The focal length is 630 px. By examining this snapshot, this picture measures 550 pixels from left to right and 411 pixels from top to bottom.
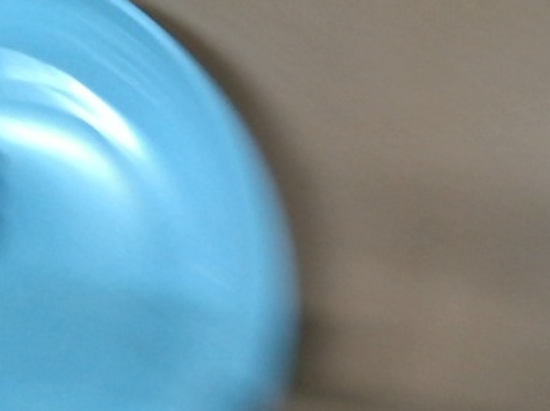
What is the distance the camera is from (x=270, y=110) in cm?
20.0

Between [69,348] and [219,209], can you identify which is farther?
[69,348]

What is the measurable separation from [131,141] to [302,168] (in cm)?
5.2

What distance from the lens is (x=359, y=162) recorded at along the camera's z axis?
0.650 feet

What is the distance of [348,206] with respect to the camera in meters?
0.200

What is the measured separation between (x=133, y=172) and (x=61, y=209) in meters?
0.026

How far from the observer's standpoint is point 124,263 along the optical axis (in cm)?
20.1

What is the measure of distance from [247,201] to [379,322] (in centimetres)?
6.1

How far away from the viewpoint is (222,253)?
189mm

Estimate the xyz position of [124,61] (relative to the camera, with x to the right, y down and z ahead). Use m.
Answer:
(-0.042, -0.041, 0.187)

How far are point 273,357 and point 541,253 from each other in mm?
93

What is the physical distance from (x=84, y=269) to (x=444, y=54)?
0.429 ft

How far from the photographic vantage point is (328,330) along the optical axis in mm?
204

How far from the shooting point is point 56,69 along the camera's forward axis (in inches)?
7.74

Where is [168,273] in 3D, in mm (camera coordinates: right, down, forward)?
(-32, 21, 197)

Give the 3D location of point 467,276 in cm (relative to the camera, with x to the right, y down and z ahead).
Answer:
(6.2, 2.3, 19.8)

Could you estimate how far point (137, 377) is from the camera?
0.664 feet

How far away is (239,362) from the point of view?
0.187m

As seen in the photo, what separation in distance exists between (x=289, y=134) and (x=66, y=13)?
0.237 ft
